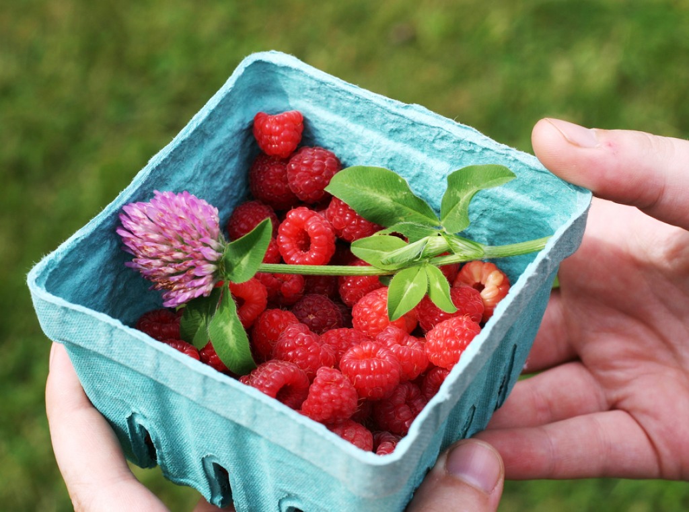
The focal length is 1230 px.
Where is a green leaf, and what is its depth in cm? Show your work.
Position in the image: (380, 196)
Endpoints: (332, 177), (439, 222)
Size in pixels = sqrt((439 - 332)**2 + (222 - 177)**2) = 116 px
Actual size ~ 3.2 cm
Distance from the camera = focal length * actual size / size in pixels = 1230 * 3.2 / 116 = 33.9 cm
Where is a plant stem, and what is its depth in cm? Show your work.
Position in the image: (380, 272)
Endpoints: (260, 272), (544, 247)
Size in pixels = sqrt((544 - 260)**2 + (272 - 247)**2) = 285 px
Actual size ~ 7.7 cm
Distance from the camera = focal length * actual size / size in pixels = 1230 * 7.7 / 285 = 33.2 cm
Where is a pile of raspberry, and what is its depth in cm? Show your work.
Position in the image: (329, 311)
Endpoints: (255, 118), (414, 416)
Size in pixels = sqrt((414 - 255)**2 + (416 - 118)**2) = 338 px
Actual size ~ 9.5 cm
Distance from the camera = focal length * actual size / size in pixels = 1230 * 9.5 / 338 = 34.6 cm
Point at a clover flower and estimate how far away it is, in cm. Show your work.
Position in the image: (174, 244)
Endpoints: (148, 202), (206, 295)
Size in pixels = sqrt((206 - 148)**2 + (295 - 202)**2) = 110 px
Actual size ~ 2.9 cm
Distance from the camera = focal length * actual size / size in pixels = 1230 * 2.9 / 110 = 32.4 cm
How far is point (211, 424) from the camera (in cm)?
31.2
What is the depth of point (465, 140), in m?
0.352
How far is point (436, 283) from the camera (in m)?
0.332
